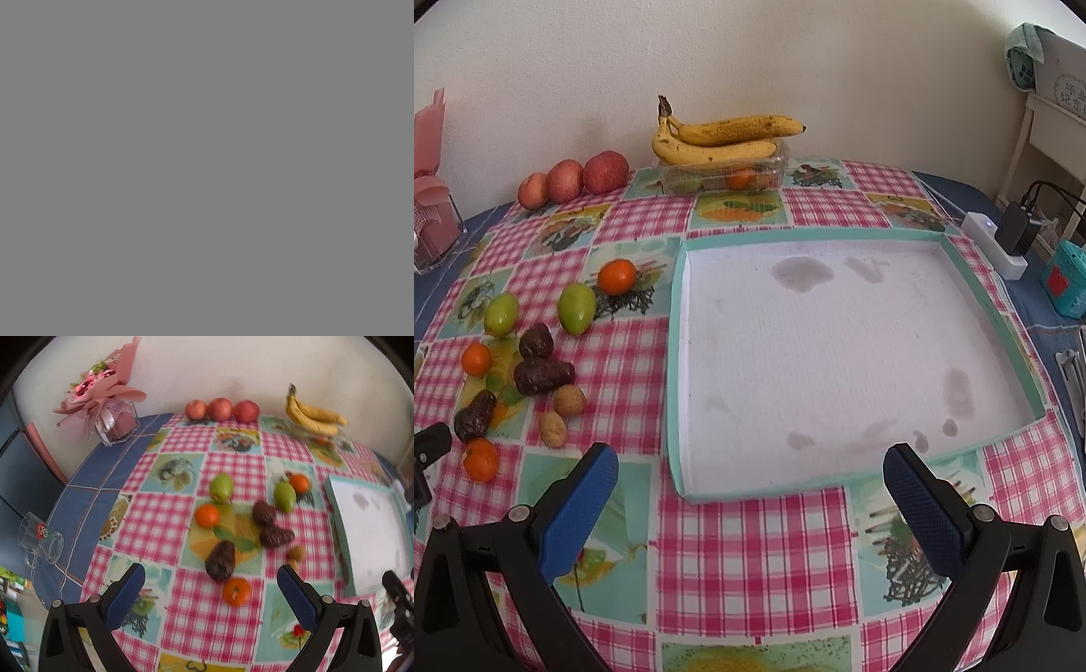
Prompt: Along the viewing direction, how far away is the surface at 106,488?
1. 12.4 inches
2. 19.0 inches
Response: 1

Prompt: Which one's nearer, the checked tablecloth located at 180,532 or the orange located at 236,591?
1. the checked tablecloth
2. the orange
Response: 2

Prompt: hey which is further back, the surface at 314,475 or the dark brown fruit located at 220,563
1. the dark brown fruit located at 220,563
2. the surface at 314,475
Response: 2

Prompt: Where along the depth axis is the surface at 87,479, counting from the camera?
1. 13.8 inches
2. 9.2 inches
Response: 1

